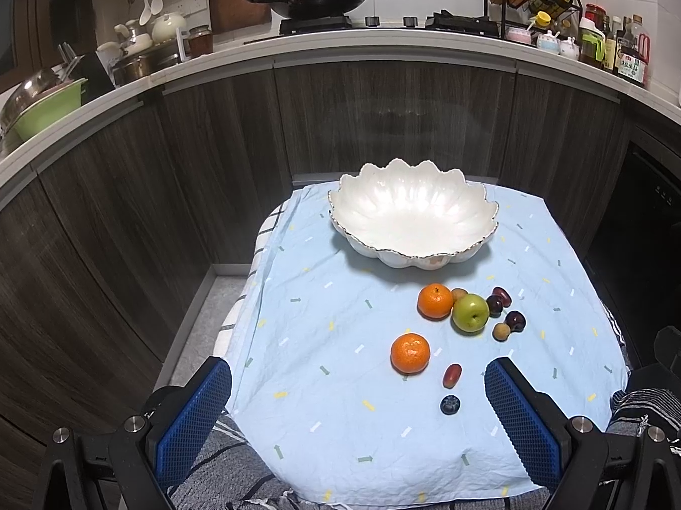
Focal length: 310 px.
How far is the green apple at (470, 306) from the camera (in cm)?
38.2
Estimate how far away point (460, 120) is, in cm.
67.4
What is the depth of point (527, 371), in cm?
32.4
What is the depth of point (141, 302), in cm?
69.3
